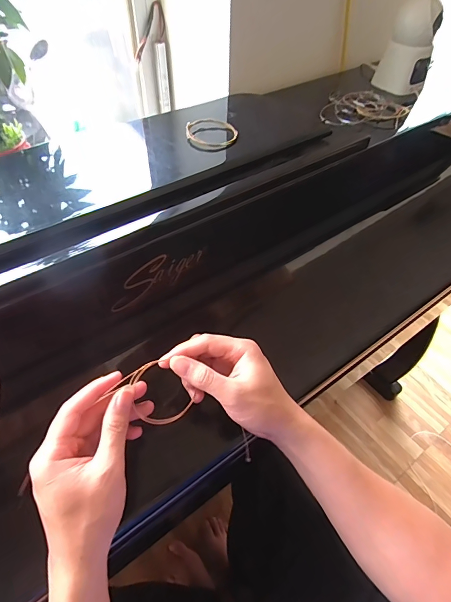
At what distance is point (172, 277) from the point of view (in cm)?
41.9

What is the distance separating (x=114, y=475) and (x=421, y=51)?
72.1 centimetres

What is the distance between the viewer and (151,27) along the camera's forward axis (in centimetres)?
62.8

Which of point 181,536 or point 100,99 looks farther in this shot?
point 100,99

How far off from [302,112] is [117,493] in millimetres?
554

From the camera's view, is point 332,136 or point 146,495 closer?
point 332,136

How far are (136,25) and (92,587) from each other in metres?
0.783

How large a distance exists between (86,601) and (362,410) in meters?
1.082

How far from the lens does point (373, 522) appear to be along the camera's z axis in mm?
326

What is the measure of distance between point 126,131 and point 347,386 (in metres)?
1.233

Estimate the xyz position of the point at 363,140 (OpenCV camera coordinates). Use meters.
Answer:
(0.189, -0.220, 0.485)

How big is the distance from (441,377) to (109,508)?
1.293 m

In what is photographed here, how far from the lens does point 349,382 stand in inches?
47.98

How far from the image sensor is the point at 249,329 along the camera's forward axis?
150.5cm

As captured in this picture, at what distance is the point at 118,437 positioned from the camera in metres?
0.285

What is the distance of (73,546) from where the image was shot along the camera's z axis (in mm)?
254

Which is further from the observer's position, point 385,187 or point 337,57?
point 385,187

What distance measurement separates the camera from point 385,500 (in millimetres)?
327

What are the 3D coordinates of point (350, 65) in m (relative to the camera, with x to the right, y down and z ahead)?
(0.265, -0.498, 0.750)

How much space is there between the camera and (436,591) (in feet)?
1.023

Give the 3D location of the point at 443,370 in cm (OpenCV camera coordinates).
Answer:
(77.3, 24.8, 125.4)

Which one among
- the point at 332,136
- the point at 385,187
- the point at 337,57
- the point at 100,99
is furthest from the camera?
the point at 100,99

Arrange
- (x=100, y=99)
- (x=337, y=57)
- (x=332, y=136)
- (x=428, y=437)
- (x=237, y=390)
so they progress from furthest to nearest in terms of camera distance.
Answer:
(x=100, y=99) > (x=428, y=437) > (x=337, y=57) > (x=332, y=136) > (x=237, y=390)
